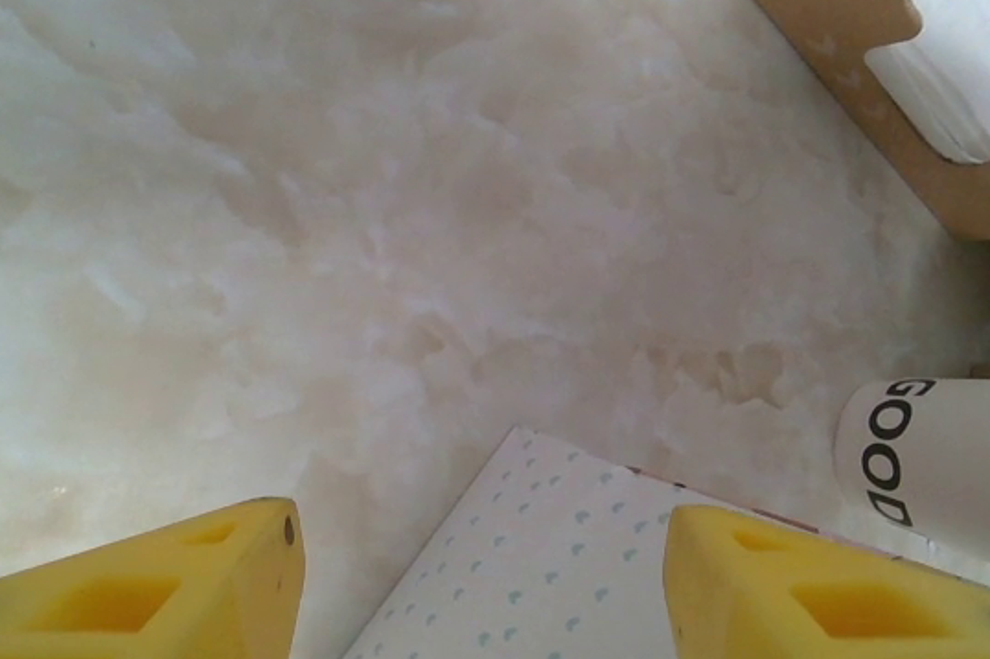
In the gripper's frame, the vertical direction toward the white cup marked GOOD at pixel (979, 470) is down.
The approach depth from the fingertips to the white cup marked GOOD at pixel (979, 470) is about 14 cm.
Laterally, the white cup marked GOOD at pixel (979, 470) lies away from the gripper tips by 18 cm to the right.
